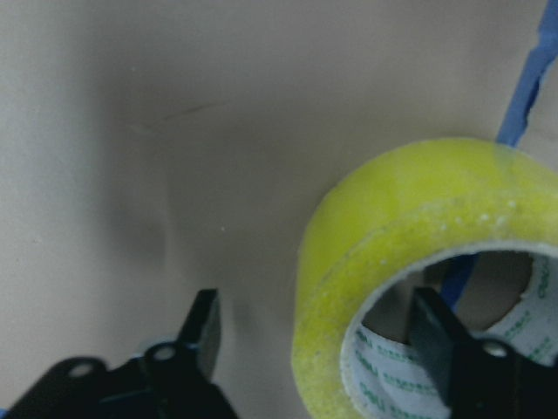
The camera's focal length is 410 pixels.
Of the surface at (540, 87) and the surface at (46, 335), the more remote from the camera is the surface at (46, 335).
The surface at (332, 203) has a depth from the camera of 14.4 centimeters.
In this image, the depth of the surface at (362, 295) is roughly 11.4 centimeters.
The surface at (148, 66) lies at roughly 14.0 centimeters from the camera.
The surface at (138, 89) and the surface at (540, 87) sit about 13.7 centimeters from each other.
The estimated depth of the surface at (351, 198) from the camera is 13.4 centimeters.
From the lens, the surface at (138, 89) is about 14.3 centimeters away.
